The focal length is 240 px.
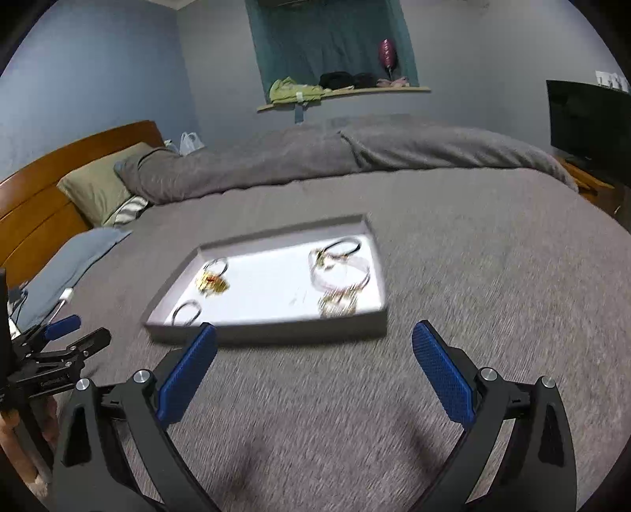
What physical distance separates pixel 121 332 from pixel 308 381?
30.7 centimetres

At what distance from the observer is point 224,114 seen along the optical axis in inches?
77.14

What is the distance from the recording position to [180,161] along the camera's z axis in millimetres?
1032

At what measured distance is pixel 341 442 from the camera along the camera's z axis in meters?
0.129

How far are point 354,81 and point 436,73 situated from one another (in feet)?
2.560

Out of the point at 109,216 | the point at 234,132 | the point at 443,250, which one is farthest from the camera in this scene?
the point at 234,132

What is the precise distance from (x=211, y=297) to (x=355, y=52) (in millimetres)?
2859

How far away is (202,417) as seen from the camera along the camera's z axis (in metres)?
0.161

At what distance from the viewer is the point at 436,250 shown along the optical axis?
0.953 feet

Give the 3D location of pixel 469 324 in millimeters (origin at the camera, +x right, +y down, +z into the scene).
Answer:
(143, 60, 183)

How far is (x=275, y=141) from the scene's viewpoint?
3.223 feet

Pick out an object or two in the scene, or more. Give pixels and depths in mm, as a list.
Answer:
- bedspread (493, 275): 221 mm

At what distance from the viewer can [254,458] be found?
0.124 meters

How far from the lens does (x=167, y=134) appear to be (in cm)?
156.4

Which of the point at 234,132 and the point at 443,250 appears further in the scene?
the point at 234,132

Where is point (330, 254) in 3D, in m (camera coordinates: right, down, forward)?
(0.024, -0.005, 0.330)

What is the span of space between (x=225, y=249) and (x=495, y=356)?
0.397 metres

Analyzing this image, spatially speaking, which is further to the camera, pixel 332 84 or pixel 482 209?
pixel 332 84
